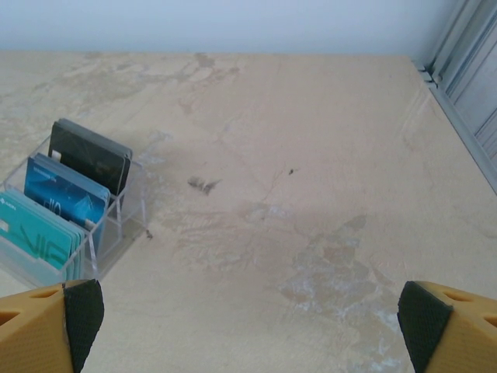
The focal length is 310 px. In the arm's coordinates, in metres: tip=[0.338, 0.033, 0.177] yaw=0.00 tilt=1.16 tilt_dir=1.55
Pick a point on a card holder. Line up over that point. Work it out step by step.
Card holder: pixel (125, 217)
Spot straight below the gripper: below the image
Gap right in the image ≈ -0.104 m
Gap up in the image ≈ 0.113 m
Image right, in the arm's axes = (cos(yaw), sin(yaw)) = (cos(0.00), sin(0.00)) = (1.000, 0.000)
Image up, in the arm's axes = (-sin(yaw), cos(yaw)) = (0.000, 1.000)
Move = gap right × image right + gap up × image up = -0.104 × (1.000, 0.000) + 0.113 × (0.000, 1.000) = (-0.104, 0.113) m
New position = tip + move = (0.338, 0.033) + (-0.104, 0.113) = (0.234, 0.146) m
Distance to move = √((-0.104)² + 0.113²) = 0.154 m
Already lined up (within 0.02 m)? 0.154 ≥ 0.02, so no
